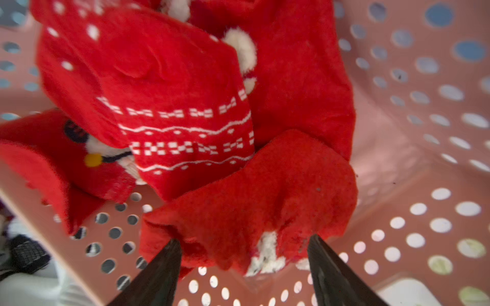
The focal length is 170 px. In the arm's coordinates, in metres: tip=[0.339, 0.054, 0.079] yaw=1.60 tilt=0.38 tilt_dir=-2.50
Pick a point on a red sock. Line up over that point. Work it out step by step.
Red sock: pixel (252, 200)
Where the gripper would land: (243, 247)
Error right in the picture ≈ 0.004 m
Error up in the picture ≈ 0.023 m
Picture right, in the arm's axes = (cos(yaw), sin(yaw)) = (cos(1.60), sin(1.60)) = (-0.029, 1.000)
Picture up, in the arm's axes = (-sin(yaw), cos(yaw)) = (-1.000, -0.029)
Move = error right * picture right + error up * picture up = 0.004 * (-0.029, 1.000) + 0.023 * (-1.000, -0.029) = (-0.023, 0.003) m
Goal = tip + move = (0.339, 0.054) + (-0.023, 0.003) = (0.316, 0.057) m
Length of the move = sqrt((-0.023)^2 + 0.003^2) = 0.023 m
Lined up before moving (within 0.02 m)? 0.023 >= 0.02, so no
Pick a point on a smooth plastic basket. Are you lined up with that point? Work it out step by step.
Smooth plastic basket: pixel (384, 156)
Where the gripper would land: (243, 247)
Error right in the picture ≈ 0.093 m
Error up in the picture ≈ 0.040 m
Picture right, in the arm's axes = (cos(yaw), sin(yaw)) = (cos(1.60), sin(1.60)) = (-0.029, 1.000)
Picture up, in the arm's axes = (-sin(yaw), cos(yaw)) = (-1.000, -0.029)
Move = error right * picture right + error up * picture up = 0.093 * (-0.029, 1.000) + 0.040 * (-1.000, -0.029) = (-0.043, 0.092) m
Goal = tip + move = (0.339, 0.054) + (-0.043, 0.092) = (0.296, 0.146) m
Length of the move = sqrt((-0.043)^2 + 0.092^2) = 0.102 m
Lined up (within 0.02 m)? 0.102 >= 0.02, so no
